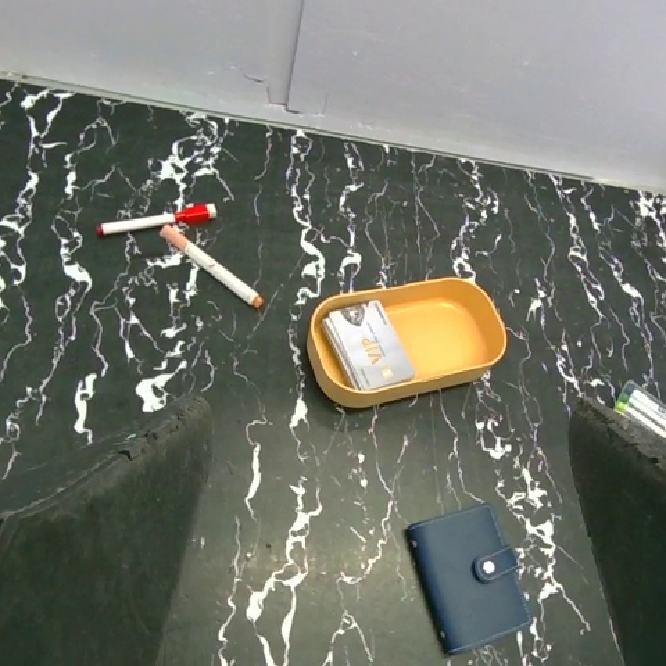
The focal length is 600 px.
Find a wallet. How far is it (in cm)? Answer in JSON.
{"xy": [464, 558], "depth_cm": 49.5}
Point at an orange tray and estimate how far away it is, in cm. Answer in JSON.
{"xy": [444, 315], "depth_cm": 62.3}
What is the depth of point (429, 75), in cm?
68.4
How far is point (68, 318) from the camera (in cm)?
52.1
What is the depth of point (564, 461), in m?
0.59
